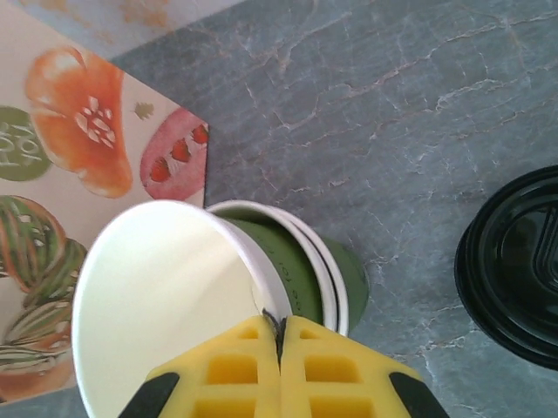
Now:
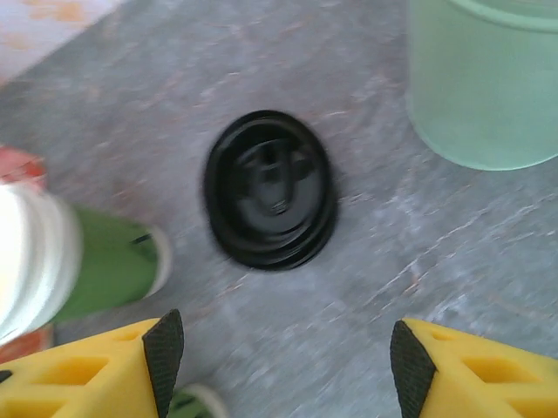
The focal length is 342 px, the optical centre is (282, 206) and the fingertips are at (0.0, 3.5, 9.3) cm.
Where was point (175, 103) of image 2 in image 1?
[396, 99]
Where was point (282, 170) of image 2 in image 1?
out of view
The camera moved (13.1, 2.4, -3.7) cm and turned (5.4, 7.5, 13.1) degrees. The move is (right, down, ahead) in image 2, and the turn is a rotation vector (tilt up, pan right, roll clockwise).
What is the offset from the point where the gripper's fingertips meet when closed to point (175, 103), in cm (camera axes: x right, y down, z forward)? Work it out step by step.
In image 1: (396, 99)
Lens distortion: small
Without the rotation = (396, 99) rotated by (-5.4, -7.5, -13.1) degrees = (324, 119)
Shift in x = 324 − 175 = 149 px
Pixels from centre = 324 − 282 = 42 px
Depth = (focal length × move right − pixels from centre × move ahead) / shift = (342 × 13.1 − 42 × (-3.7)) / 149 = (4480.2 − (-155.4)) / 149 = 4635.6 / 149 = 31.1 cm
Right of the camera = (x − centre x) × depth / focal length = (175 − 282) × 31.1 / 342 = -9.7 cm
Down from the camera = (y − centre y) × depth / focal length = (103 − 206) × 31.1 / 342 = -9.4 cm
From the fingertips = (right, down, depth) − fingertips = (-9.7, -9.4, 31.1) − (0.0, 3.5, 9.3) = (-9.7, -12.9, 21.8) cm
Would closing now pinch that exact spot? no
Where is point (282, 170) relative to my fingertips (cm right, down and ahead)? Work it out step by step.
In image 1: out of view, so can't triangulate
Depth ≈ 21.8 cm
Right of the camera = (x − centre x) × depth / focal length = (282 − 282) × 21.8 / 342 = 0.0 cm
Down from the camera = (y − centre y) × depth / focal length = (170 − 206) × 21.8 / 342 = -2.3 cm
From the fingertips = (right, down, depth) − fingertips = (0.0, -2.3, 21.8) − (0.0, 3.5, 9.3) = (0.0, -5.8, 12.5) cm
Would closing now pinch that exact spot? no
